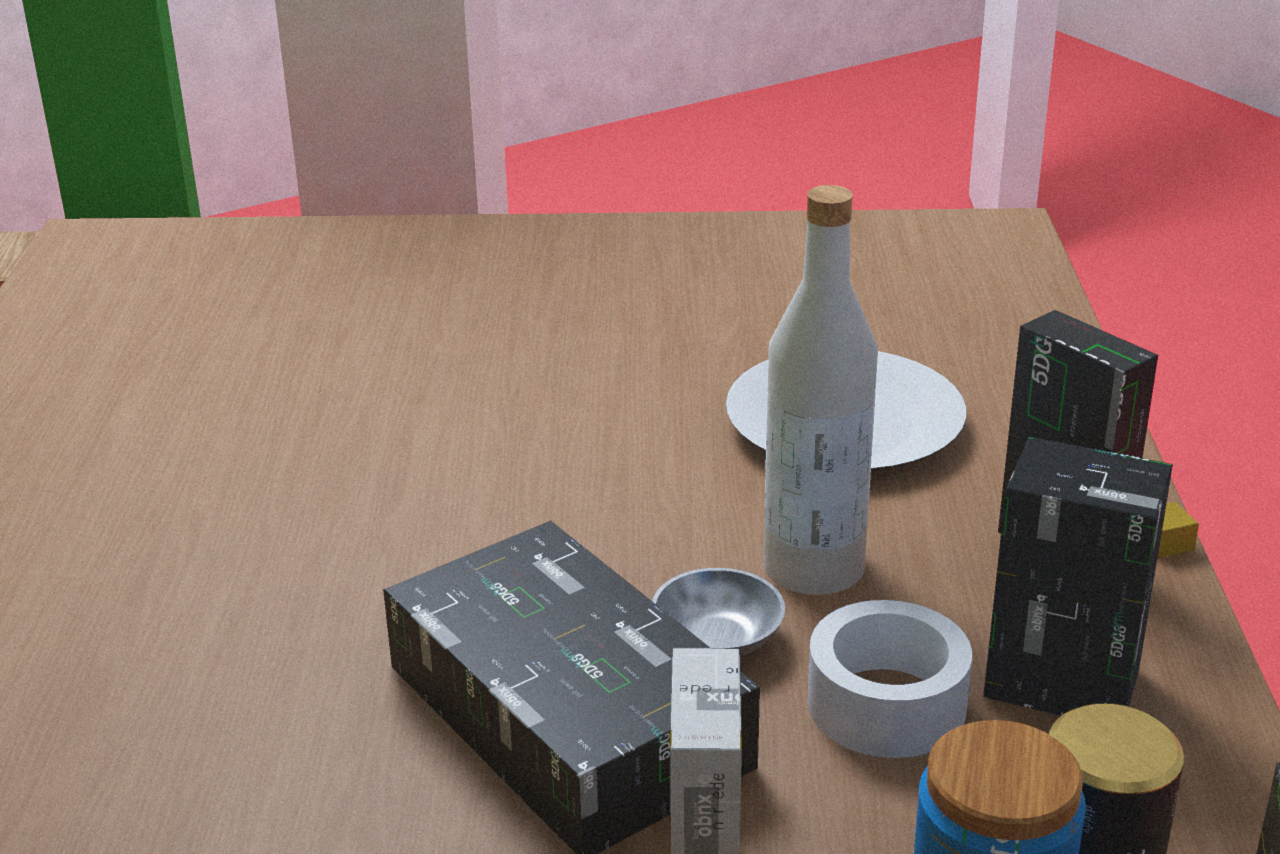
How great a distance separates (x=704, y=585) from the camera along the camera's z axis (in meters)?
1.28

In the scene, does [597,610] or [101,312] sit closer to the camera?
[597,610]

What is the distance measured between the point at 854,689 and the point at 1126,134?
9.966ft

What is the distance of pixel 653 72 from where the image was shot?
401.2 cm

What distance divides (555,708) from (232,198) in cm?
271.7

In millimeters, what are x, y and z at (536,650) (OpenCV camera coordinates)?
(-66, 143, 1137)

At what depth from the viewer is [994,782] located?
3.018 ft

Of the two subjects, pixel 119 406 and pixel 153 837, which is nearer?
pixel 153 837

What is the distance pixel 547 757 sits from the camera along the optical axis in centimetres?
106.4

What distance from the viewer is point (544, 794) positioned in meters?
1.08

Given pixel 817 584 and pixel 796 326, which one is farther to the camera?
pixel 817 584

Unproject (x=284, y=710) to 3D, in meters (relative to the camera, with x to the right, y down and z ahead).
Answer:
(-0.240, 0.191, 1.196)

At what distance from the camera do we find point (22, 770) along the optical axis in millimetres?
1148

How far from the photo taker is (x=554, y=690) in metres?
1.10

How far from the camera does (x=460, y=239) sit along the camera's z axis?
183.6 cm

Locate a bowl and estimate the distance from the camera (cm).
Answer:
[724,607], 127.6 cm

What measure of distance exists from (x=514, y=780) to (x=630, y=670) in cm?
10.1

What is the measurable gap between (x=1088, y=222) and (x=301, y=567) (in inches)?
98.79
